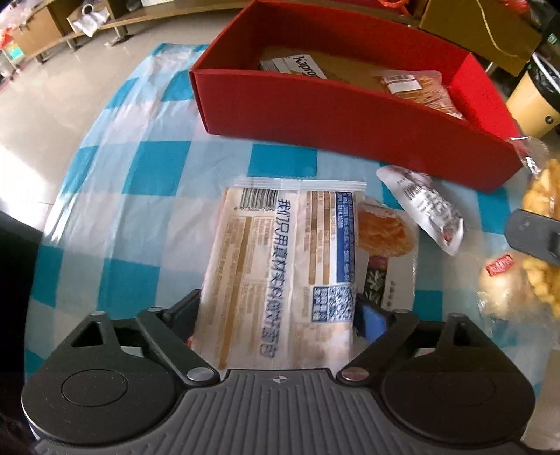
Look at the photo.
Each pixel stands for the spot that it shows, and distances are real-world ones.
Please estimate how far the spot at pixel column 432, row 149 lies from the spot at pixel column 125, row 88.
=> 338 mm
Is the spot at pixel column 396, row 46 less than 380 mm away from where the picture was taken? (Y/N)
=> Y
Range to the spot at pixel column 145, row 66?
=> 259 mm
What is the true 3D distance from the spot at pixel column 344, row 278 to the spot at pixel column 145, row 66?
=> 349 mm
